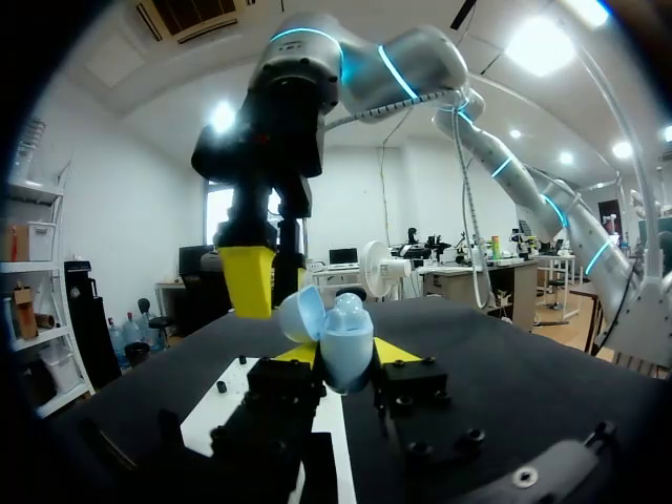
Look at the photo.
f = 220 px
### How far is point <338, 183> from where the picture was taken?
9.1 ft

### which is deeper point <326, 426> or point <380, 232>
point <380, 232>

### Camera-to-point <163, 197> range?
6.6 ft

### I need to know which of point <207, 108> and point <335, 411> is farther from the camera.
point <207, 108>

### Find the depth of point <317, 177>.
9.1 ft

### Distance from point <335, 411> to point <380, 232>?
8.9 ft

